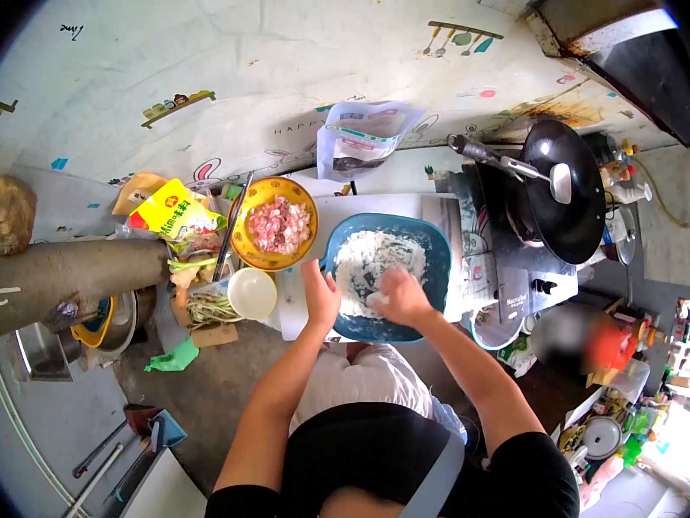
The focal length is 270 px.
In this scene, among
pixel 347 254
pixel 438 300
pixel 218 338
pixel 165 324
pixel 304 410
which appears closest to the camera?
pixel 304 410

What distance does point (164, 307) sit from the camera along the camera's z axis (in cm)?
90.9

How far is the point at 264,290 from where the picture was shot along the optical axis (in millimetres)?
588

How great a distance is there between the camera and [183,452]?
4.271ft

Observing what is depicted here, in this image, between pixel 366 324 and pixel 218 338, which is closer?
pixel 366 324

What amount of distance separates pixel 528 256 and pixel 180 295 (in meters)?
0.819

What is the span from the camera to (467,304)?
2.070 ft

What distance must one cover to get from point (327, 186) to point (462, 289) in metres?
0.420

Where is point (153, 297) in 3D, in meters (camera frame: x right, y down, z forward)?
(-0.679, 0.124, 0.755)

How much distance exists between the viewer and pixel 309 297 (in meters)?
0.476

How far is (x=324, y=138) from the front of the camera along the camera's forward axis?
0.365 metres

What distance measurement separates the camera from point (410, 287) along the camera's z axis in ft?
1.601

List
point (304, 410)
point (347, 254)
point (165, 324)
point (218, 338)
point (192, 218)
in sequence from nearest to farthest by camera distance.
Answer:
point (304, 410)
point (192, 218)
point (347, 254)
point (165, 324)
point (218, 338)

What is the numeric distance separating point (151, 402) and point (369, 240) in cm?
182.1

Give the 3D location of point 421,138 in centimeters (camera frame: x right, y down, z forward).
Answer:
(17.2, -27.5, 54.6)

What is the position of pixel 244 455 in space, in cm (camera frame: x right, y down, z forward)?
(-11.0, 20.9, 21.3)

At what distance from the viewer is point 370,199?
58.0cm

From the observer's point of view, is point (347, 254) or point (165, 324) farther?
point (165, 324)

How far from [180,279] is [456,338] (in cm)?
52.9

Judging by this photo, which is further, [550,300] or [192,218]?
[550,300]

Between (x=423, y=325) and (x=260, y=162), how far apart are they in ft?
1.470

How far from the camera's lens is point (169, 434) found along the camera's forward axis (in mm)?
1160

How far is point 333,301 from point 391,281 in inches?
4.63
